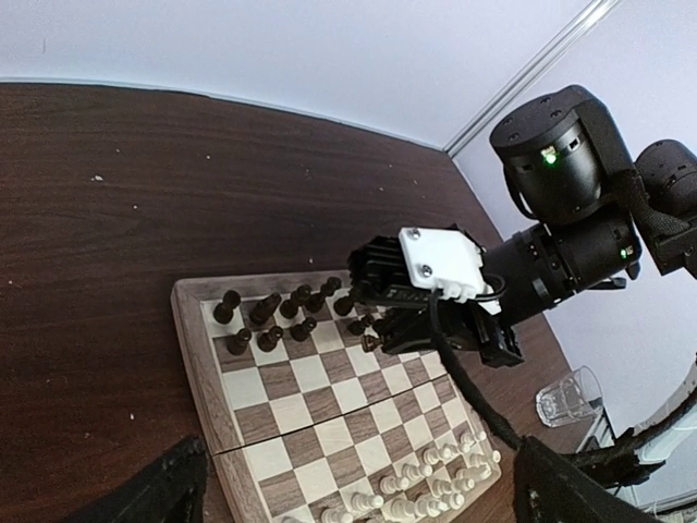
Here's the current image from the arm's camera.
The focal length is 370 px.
Q: How far do the fingertips need to slide left or right to match up with the board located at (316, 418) (inches)? Reply in plain English.
A: Just about 1.5 inches to the left.
Q: Give the distance from the end effector fingertips to the dark pawn located at (265, 309). Answer in inches. Reply in plain English.
A: Around 8.2 inches, I'd say.
